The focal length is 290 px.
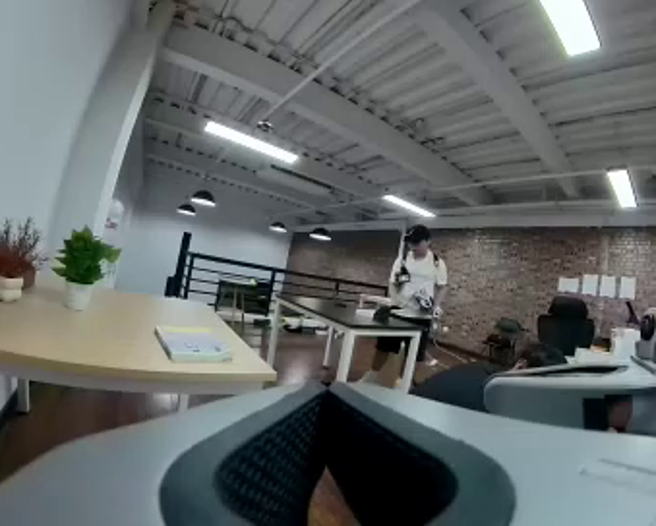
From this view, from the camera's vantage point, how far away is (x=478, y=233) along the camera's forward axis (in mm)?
5060

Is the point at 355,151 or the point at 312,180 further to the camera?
the point at 312,180

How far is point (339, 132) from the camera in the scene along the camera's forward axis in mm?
3095

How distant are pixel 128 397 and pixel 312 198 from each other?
466.4 cm

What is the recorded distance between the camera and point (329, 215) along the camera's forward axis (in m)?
6.018

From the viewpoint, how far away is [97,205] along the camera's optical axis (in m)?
1.636

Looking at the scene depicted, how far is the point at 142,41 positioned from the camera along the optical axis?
5.286 feet

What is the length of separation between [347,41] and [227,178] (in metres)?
3.904

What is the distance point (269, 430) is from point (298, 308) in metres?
2.427

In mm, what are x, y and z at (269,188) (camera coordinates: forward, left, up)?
(5431, 1123, 1440)

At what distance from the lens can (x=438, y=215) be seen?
554.2cm

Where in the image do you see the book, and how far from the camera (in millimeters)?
(196, 343), 849 millimeters

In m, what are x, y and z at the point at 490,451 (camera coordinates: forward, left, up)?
(0.059, -0.039, -0.046)

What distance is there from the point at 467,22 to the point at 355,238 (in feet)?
15.422

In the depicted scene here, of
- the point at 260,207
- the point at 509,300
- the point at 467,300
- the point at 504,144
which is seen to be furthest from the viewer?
the point at 260,207

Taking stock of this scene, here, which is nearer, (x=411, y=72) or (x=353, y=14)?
(x=353, y=14)

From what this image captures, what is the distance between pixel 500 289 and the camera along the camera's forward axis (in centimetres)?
460.6

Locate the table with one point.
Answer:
[33, 331]

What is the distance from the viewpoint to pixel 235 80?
92.20 inches
